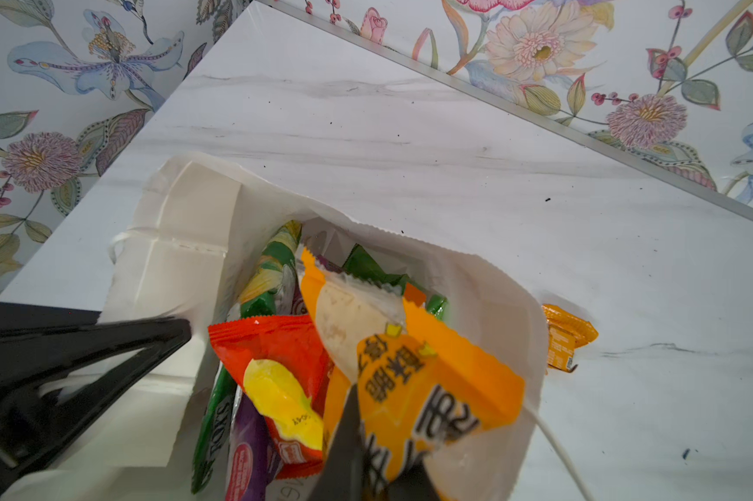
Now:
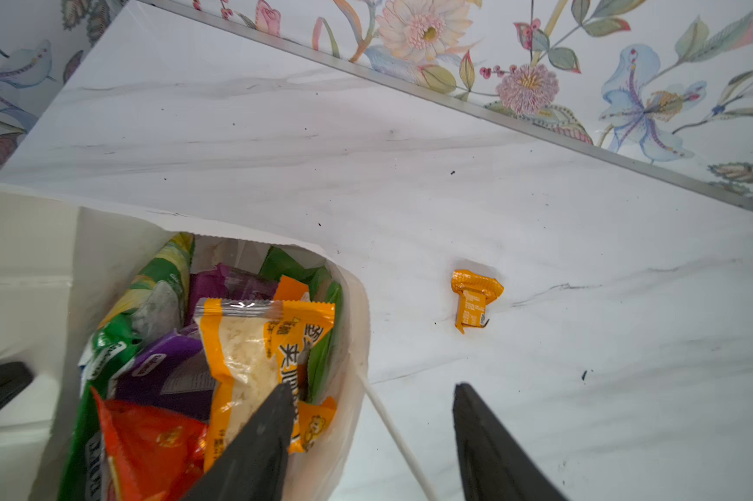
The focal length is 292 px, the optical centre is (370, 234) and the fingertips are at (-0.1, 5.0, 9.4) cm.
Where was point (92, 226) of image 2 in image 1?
[243, 204]
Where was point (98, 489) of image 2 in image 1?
[217, 450]
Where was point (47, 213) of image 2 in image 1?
[219, 186]
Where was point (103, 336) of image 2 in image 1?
[251, 310]
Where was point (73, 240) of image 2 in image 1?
[232, 214]
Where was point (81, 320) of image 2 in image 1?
[222, 289]
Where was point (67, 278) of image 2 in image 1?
[224, 249]
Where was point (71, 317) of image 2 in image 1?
[220, 285]
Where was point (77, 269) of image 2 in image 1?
[230, 242]
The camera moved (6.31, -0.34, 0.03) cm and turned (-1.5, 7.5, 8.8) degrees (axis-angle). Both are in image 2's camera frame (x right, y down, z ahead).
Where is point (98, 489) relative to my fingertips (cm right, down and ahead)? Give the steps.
In image 1: (217, 450)
Lens distortion: small
Without the rotation = (217, 450) rotated by (1.5, -7.5, -8.8) degrees = (206, 478)
Parallax in x = 206 - 98 = 108 px
Pixels from centre = 206 - 370 = -164 px
Depth = (focal length * move right - pixels from centre * move ahead) / parallax = (292 * 6.31 - (-164) * 0.03) / 108 = (1842.52 - (-4.92)) / 108 = 1847.44 / 108 = 17.1 cm
Right of the camera ≈ -15.9 cm
Down from the camera ≈ 14.1 cm
From the fingertips = (right, down, depth) - fingertips = (-15.9, 14.1, 17.1) - (-0.1, 5.0, 9.4) = (-15.8, 9.1, 7.7) cm
Between the fingers? no
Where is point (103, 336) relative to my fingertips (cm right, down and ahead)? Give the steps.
In image 1: (251, 310)
Lens distortion: small
Without the rotation = (251, 310) rotated by (1.5, -7.5, -8.8) degrees = (219, 328)
Parallax in x = 219 - 103 = 116 px
Pixels from centre = 219 - 370 = -151 px
Depth = (focal length * move right - pixels from centre * move ahead) / parallax = (292 * 6.31 - (-151) * 0.03) / 116 = (1842.52 - (-4.53)) / 116 = 1847.05 / 116 = 15.9 cm
Right of the camera ≈ -14.5 cm
Down from the camera ≈ 5.3 cm
From the fingertips = (right, down, depth) - fingertips = (-14.5, 5.3, 15.9) - (-0.1, 5.0, 9.4) = (-14.4, 0.3, 6.5) cm
Between the fingers? no
